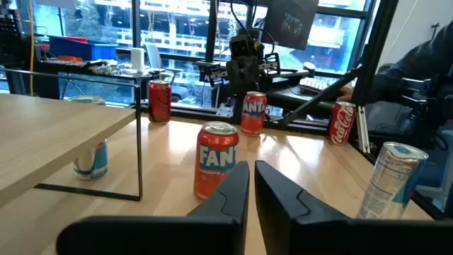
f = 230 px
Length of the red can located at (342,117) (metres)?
0.126 m
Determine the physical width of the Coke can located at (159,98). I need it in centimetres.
6.2 cm
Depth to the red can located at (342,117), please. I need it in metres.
0.656 m
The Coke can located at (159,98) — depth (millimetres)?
656 mm
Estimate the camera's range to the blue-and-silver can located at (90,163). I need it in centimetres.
37.9 cm
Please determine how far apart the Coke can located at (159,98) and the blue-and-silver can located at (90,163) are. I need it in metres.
0.315 m
